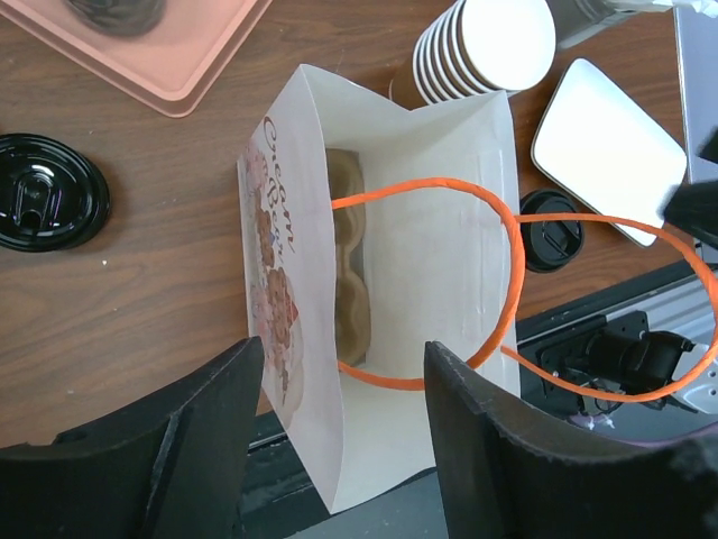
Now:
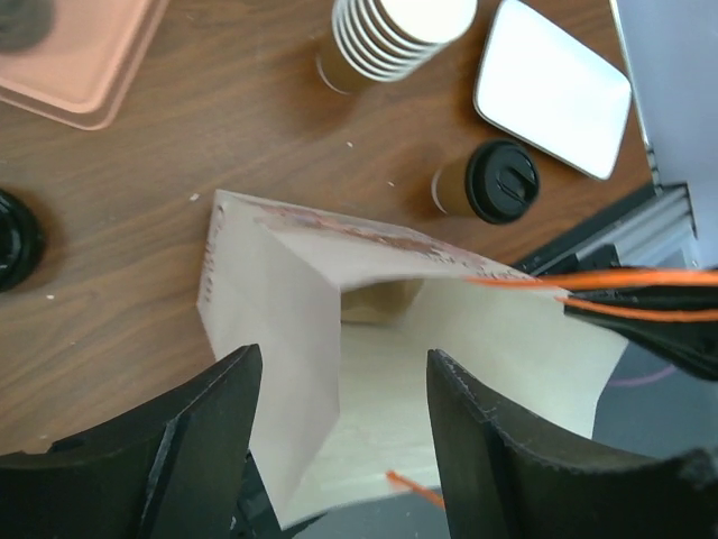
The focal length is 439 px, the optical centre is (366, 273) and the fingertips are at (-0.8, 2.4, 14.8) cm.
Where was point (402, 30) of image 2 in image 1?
[478, 72]
